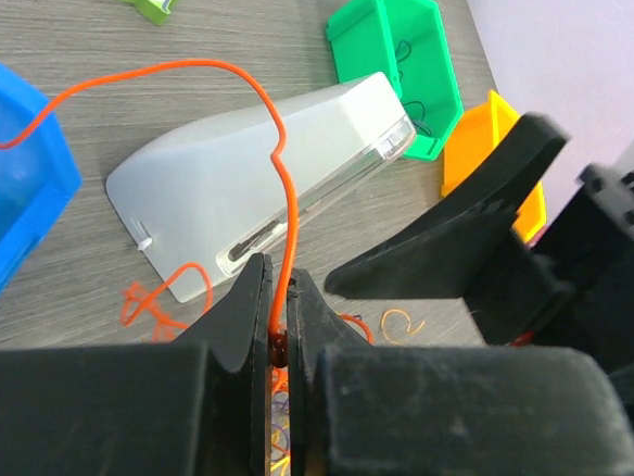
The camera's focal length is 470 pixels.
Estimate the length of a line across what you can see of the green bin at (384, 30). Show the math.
Actual size ≈ 17.3 cm
Edges: (351, 1), (457, 121)
Size in pixels = √((457 - 351)² + (121 - 1)²) = 160 px
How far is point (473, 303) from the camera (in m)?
0.233
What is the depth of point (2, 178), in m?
0.265
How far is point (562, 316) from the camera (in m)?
0.192
